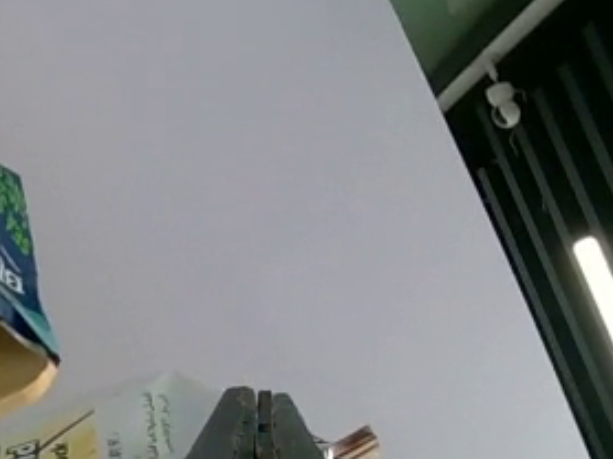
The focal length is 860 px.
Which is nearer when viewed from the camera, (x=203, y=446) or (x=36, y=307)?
(x=203, y=446)

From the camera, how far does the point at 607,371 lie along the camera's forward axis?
2687 mm

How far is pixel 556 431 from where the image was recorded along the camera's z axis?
0.851 meters

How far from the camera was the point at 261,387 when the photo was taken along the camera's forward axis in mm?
787

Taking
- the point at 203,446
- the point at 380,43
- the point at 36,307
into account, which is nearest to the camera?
the point at 203,446

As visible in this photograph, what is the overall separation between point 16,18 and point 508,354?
22.78 inches

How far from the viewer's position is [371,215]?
2.827ft

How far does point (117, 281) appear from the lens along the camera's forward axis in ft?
2.558

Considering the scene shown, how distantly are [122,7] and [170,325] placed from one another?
31.8 cm

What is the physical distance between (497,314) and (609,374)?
199.6cm

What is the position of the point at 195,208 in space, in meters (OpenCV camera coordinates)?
(-0.106, -0.019, 0.818)

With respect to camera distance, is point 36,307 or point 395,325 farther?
point 395,325

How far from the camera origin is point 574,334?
2.783 m

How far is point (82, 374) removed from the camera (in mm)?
749

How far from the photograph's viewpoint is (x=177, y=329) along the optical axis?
78.1cm

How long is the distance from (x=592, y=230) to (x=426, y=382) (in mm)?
1896

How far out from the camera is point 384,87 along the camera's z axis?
905 mm

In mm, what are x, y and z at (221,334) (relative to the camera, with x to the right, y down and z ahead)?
(-79, 98, 790)

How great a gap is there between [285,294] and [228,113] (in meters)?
0.187

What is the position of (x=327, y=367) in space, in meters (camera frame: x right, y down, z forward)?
(0.019, 0.131, 0.807)

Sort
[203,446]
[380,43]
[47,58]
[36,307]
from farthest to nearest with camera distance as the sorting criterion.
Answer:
1. [380,43]
2. [47,58]
3. [36,307]
4. [203,446]

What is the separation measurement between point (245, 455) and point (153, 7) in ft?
2.642

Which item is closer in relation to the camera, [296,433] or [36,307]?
[296,433]
